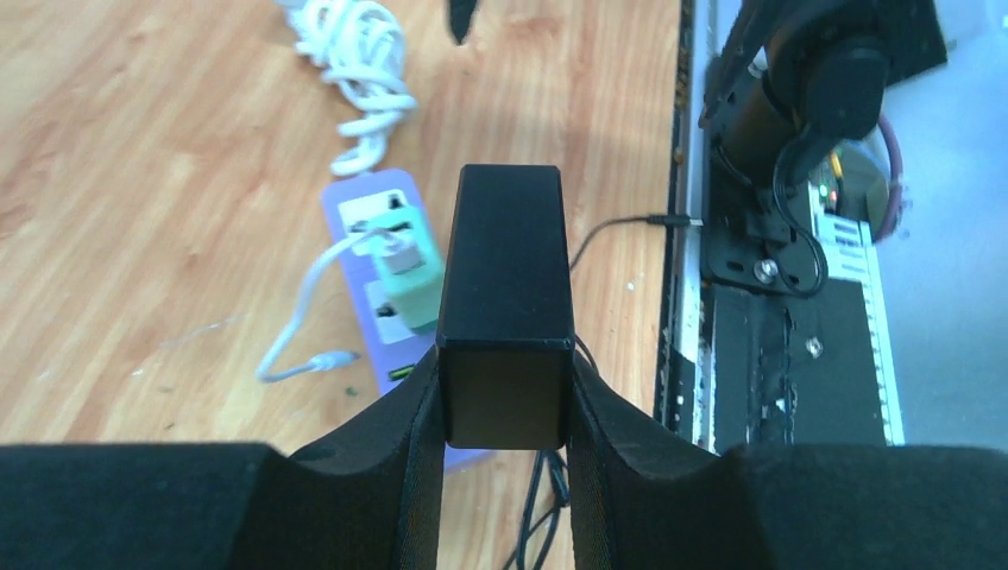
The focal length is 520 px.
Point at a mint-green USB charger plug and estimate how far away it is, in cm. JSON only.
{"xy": [410, 272], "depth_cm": 20.2}
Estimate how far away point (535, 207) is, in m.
0.138
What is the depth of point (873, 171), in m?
0.369
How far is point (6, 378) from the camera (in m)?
0.240
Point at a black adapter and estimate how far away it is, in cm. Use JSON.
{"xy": [505, 323], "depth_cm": 11.1}
